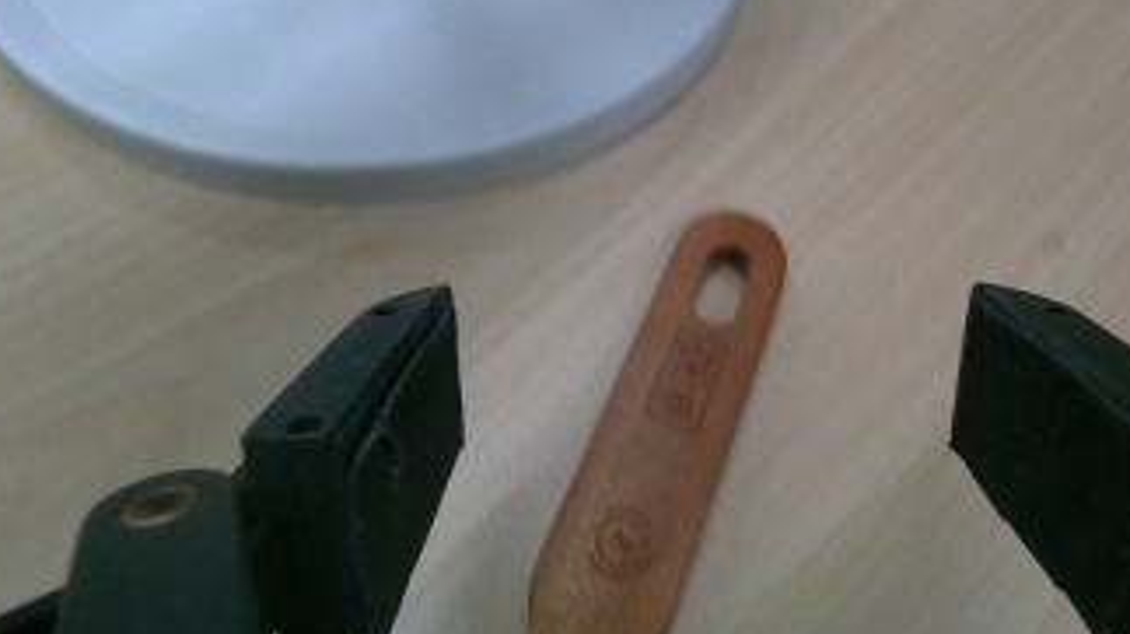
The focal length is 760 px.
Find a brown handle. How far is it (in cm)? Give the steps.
Position in the image: (627, 523)
Endpoints: (586, 448), (707, 502)
Apparent span = sqrt((707 - 586)^2 + (502 - 448)^2) = 133 px
Actual span: about 2.4 cm
Depth = focal length * actual span / apparent span = 760 * 2.4 / 133 = 13.7 cm
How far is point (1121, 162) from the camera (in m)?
0.199
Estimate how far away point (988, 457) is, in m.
0.093
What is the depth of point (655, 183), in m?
0.178
